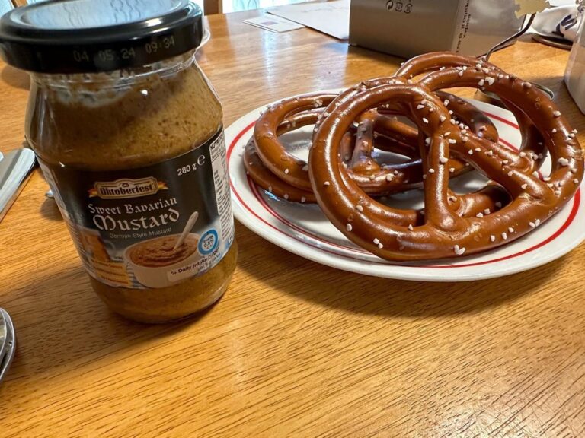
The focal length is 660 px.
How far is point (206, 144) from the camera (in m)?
0.230
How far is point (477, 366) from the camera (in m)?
0.250
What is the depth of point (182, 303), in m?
0.251
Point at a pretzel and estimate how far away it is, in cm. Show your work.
Pixel: (435, 153)
Edges: (311, 185), (577, 144)
Size in pixels = √((577 − 311)² + (185 − 144)²) = 269 px
True size ≈ 12.0 cm
Distance = focal length × true size / size in pixels = 660 × 12.0 / 269 = 29.4 cm
